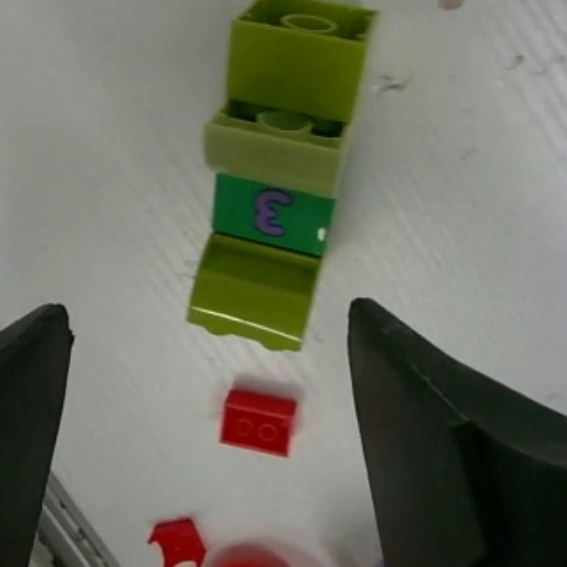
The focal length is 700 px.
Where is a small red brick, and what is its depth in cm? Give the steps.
Position in the image: (259, 421)
Endpoints: (223, 413), (292, 427)
Apparent size = √((292 - 223)² + (427 - 413)²) = 70 px
Physical size ≈ 2.4 cm
Depth = focal length · physical size / apparent size = 700 · 2.4 / 70 = 24.0 cm
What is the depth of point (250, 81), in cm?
16.5
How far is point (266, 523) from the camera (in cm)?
25.2
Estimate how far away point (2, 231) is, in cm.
24.4
